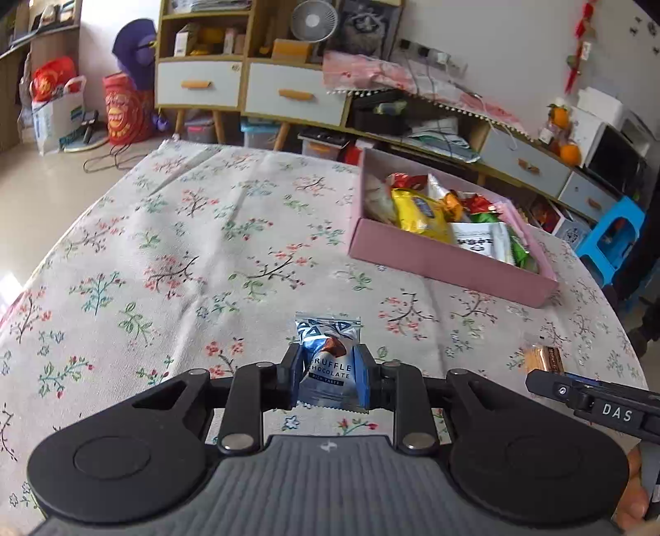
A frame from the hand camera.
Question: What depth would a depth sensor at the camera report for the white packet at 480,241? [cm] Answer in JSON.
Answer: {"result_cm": 29.3}

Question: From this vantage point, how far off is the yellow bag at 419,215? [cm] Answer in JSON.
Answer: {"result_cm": 28.9}

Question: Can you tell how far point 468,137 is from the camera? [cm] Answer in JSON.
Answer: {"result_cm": 106.7}

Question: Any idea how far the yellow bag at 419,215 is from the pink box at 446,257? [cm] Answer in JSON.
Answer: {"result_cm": 5.0}

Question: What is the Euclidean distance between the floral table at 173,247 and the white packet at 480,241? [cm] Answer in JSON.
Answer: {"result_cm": 30.5}

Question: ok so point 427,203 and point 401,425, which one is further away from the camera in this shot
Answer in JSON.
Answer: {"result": "point 427,203"}

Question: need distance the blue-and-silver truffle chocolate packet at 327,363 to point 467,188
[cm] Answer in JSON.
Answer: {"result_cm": 39.4}

